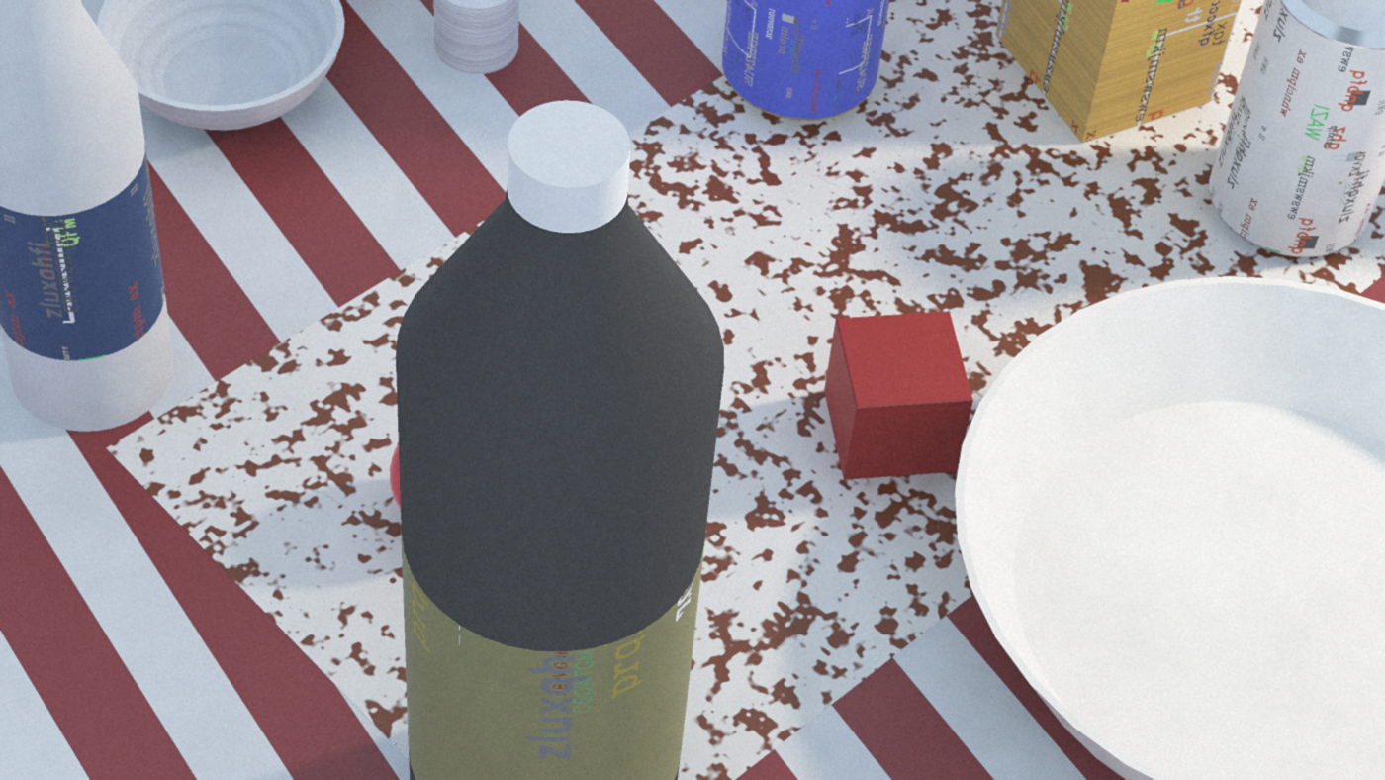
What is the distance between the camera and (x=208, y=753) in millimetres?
892

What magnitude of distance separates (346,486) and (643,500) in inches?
11.48

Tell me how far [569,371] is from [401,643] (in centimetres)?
28.0

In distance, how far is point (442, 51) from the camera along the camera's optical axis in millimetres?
1109

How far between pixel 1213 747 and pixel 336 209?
40.1cm

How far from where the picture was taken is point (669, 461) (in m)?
0.694

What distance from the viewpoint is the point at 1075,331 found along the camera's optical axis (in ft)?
3.224

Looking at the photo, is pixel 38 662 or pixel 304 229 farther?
pixel 304 229

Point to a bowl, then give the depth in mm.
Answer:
[224,55], 1101 mm

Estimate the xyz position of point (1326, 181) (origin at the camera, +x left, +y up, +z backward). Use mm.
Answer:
(-247, 81, -1034)

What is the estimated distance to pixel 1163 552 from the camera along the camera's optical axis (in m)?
0.967

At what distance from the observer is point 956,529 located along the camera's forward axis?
0.973 metres

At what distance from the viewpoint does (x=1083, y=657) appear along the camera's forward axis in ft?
3.067

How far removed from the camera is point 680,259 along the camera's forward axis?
1.050 metres

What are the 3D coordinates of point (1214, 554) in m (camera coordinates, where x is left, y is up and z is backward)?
(-0.190, -0.060, -0.968)

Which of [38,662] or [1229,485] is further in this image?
[1229,485]

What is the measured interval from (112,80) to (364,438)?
17.5 centimetres

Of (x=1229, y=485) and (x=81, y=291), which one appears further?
(x=1229, y=485)
